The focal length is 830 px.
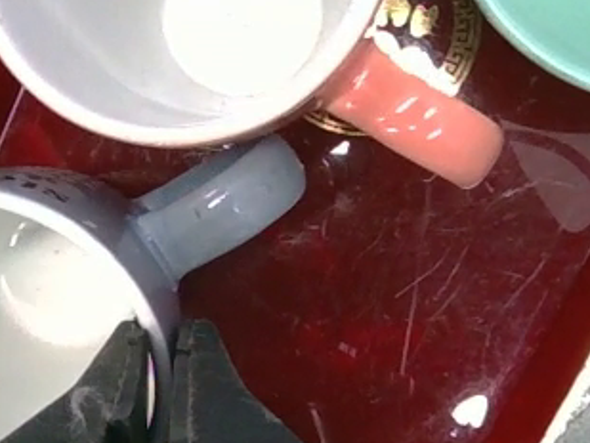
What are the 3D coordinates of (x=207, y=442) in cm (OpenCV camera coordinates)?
(-1.0, 2.4, 8.8)

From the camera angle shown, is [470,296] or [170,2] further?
[470,296]

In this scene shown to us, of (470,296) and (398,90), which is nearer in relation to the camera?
(398,90)

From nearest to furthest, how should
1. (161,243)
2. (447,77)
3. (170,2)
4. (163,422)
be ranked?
(163,422) → (161,243) → (170,2) → (447,77)

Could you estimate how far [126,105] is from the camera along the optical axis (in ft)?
0.46

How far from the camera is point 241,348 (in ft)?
0.72

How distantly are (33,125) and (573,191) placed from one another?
0.14 m

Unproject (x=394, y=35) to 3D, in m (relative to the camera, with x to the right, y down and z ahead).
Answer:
(0.024, -0.046, 0.211)

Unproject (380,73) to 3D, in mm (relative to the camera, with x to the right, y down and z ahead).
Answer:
(14, -25, 142)

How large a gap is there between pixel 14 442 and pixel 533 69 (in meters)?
0.16

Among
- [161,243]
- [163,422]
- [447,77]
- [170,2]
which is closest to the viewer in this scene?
[163,422]

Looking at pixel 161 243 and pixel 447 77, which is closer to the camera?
pixel 161 243

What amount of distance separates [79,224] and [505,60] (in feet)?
0.41

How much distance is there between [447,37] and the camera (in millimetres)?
209

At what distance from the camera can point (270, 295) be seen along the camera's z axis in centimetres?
21.8

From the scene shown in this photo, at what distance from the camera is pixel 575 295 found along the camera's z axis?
0.687 feet

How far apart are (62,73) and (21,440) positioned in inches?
2.69

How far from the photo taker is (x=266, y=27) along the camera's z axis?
0.583ft

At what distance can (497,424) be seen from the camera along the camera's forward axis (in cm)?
21.4

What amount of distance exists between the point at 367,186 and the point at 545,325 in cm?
5.6

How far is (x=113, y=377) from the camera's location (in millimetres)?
111

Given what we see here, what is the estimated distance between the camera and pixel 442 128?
14.6 centimetres
